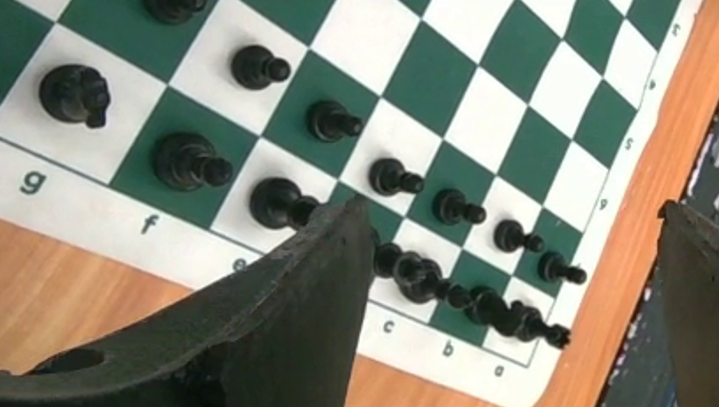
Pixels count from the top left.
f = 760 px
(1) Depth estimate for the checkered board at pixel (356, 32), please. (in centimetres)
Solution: 29.6
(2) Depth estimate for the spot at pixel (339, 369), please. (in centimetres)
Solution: 12.5
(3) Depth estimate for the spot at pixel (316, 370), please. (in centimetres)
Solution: 11.2
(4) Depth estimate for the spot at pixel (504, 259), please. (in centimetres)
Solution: 36.3
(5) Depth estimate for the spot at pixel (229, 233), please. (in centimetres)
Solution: 28.6
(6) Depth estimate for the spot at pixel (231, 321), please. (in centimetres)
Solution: 9.3
